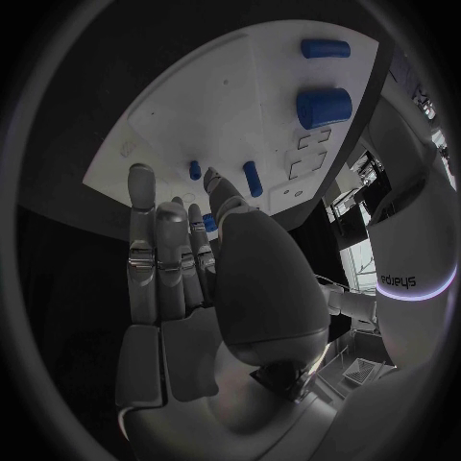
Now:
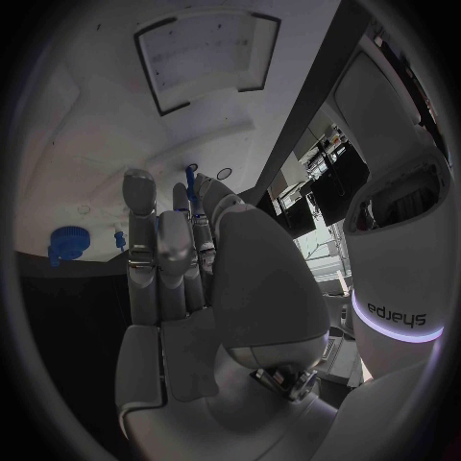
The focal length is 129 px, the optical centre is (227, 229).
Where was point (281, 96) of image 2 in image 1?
[327, 159]
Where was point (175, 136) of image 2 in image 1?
[284, 180]
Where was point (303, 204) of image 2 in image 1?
[357, 211]
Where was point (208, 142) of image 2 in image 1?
[296, 182]
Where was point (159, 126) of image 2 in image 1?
[281, 177]
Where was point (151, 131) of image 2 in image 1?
[278, 178]
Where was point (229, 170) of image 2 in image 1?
[301, 191]
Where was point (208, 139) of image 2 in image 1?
[296, 181]
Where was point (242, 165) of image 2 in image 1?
[307, 188]
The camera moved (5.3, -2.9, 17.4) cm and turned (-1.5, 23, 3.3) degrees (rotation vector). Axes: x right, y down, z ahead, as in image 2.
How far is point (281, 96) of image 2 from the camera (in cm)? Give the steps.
Match in image 1: (327, 159)
Lens distortion: too large to triangulate
Depth by eye ≈ 9.4 cm
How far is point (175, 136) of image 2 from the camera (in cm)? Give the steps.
Match in image 1: (284, 180)
Lens distortion: too large to triangulate
Depth by eye ≈ 9.3 cm
